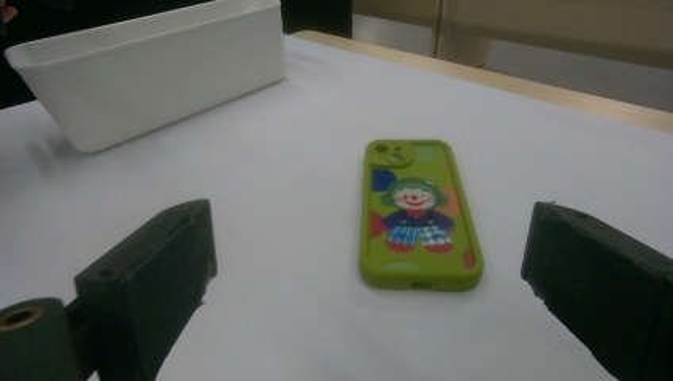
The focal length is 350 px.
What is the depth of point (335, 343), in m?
0.188
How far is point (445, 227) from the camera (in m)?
0.230
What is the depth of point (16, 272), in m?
0.241
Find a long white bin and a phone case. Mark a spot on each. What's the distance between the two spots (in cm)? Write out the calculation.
Long white bin: at (123, 76), depth ≈ 33.4 cm
Phone case: at (419, 242), depth ≈ 22.3 cm
Offset across the image ≈ 29.9 cm
Depth offset = 33.4 - 22.3 = 11.1 cm
Straight-line distance = √(offset across the image² + depth offset²) = √(29.9² + 11.1²) = 31.9 cm
